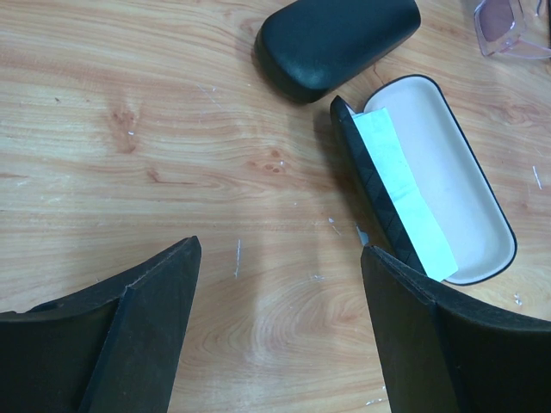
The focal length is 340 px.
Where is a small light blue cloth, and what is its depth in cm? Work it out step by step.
Pixel: (375, 126)
Endpoints: (369, 113), (445, 278)
Apparent size = √((445 - 369)² + (278 - 113)²) = 182 px
Actual size ≈ 13.2 cm
Distance from the camera = focal length × actual size / apparent size = 340 × 13.2 / 182 = 24.7 cm
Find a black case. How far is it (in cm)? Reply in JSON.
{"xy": [314, 45], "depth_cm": 21.4}
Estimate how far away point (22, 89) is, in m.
0.167
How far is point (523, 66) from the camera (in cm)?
39.5
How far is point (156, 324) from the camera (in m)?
0.101
